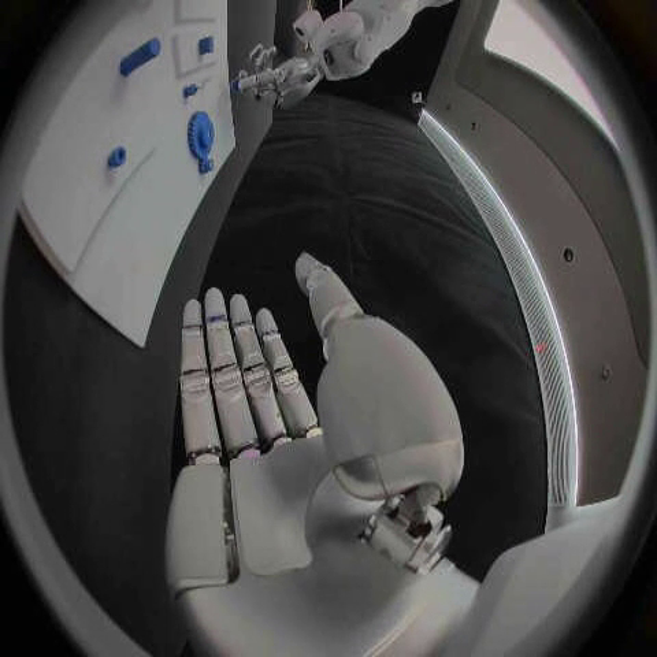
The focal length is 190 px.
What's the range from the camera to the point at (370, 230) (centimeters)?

80.0 cm

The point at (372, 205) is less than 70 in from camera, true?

yes

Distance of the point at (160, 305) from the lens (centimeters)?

19.1 cm

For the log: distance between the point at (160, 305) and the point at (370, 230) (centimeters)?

82.7 cm

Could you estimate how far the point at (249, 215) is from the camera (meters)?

0.764 m

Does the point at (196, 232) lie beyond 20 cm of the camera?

yes

